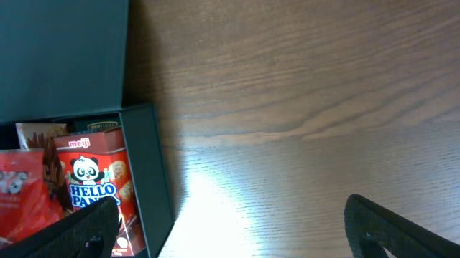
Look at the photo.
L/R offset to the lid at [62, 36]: 186 mm to the left.
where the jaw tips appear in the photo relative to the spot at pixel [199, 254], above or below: Above.
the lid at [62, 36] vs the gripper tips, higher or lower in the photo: Higher.
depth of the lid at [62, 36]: 258 mm.
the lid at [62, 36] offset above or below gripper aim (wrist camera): 58 mm up.
